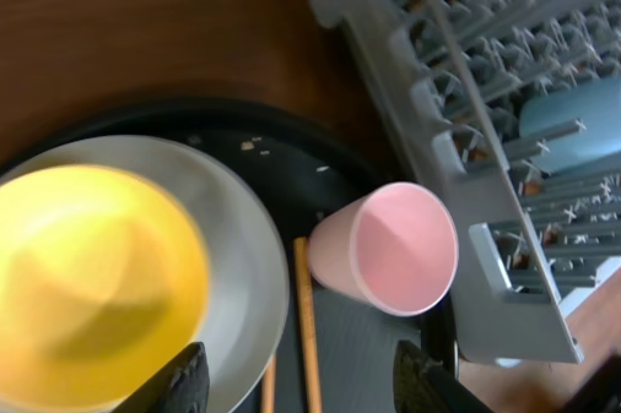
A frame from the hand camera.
- jaw tip to the pink cup @ (383, 244) distance: 18.8 cm.
- gap fingertips the black tray @ (301, 170): 22.1 cm.
